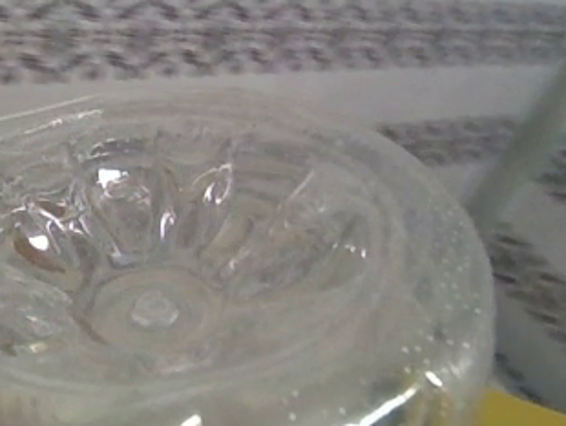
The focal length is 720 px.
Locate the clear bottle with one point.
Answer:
(150, 313)

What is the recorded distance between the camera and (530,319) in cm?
91.0

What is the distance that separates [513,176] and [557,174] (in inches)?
1.84

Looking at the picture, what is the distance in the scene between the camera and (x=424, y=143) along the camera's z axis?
2.537 feet

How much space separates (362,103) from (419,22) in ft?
0.280

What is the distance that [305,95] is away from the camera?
60.8 cm

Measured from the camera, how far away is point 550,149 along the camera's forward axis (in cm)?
85.2

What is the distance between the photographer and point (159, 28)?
46.8cm

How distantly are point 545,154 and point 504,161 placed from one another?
0.140ft

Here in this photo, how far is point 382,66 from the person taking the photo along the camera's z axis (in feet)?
2.092

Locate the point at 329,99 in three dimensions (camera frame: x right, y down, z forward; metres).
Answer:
(0.039, -0.098, 0.630)

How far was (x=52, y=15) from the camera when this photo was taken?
41.2 centimetres

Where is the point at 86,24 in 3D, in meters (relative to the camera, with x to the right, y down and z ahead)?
(-0.123, -0.118, 0.431)

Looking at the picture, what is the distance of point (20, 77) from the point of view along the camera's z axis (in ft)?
1.416

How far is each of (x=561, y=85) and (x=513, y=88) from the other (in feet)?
0.198
